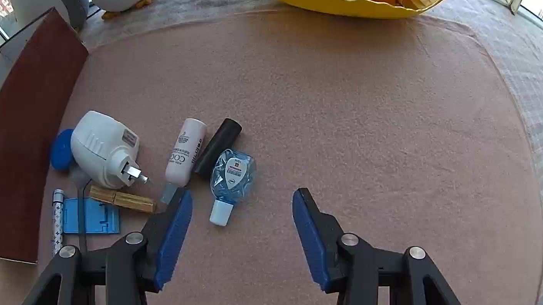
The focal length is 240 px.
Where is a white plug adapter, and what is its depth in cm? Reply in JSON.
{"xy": [105, 149], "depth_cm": 16.0}
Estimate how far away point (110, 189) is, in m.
0.173
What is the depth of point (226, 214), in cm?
16.3
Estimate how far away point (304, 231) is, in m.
0.093
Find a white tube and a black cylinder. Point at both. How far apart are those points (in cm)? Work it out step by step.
White tube: at (186, 153), depth ≈ 18.1 cm
Black cylinder: at (219, 147), depth ≈ 18.4 cm
Gap in the image plane ≈ 2.6 cm
Depth gap = 18.4 - 18.1 = 0.3 cm
Total distance = √(gap in the image plane² + depth gap²) = √(2.6² + 0.3²) = 2.6 cm
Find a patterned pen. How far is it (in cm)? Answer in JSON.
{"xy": [58, 222], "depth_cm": 17.1}
